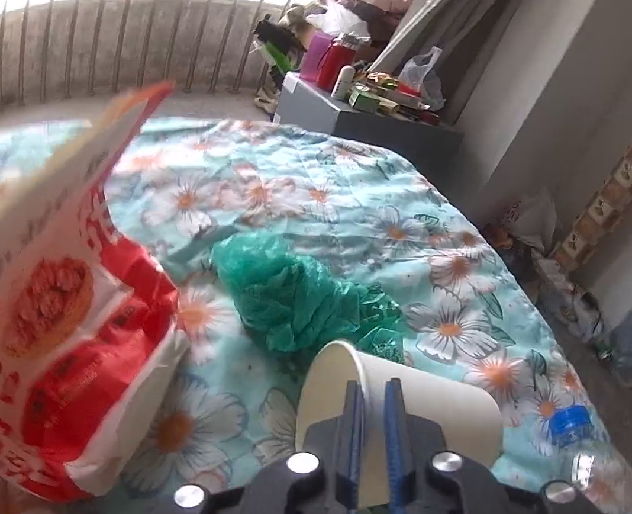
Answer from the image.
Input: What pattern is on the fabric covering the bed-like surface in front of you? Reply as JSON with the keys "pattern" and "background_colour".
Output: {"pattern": "large flowers", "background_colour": "light blue"}
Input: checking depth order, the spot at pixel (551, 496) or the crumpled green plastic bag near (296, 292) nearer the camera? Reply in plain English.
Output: Looks like the spot at pixel (551, 496).
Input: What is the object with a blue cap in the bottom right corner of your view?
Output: A clear plastic bottle
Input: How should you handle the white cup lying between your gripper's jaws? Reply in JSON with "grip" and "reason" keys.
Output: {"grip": "close gently on the wall near the rim", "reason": "the thin wall could crush or bend if squeezed hard"}
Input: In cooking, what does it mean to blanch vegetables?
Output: Boil briefly, then cool in ice water
